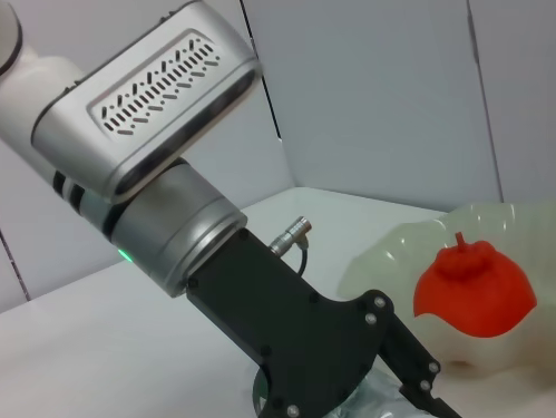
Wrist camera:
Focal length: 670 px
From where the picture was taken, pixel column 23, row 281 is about 86.5 cm away.
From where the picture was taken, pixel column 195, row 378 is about 56.7 cm away.
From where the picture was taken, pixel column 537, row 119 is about 62.0 cm away.
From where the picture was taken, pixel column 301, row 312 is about 32.4 cm away.
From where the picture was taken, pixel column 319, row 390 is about 31.1 cm away.
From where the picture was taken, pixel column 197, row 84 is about 29.5 cm away.
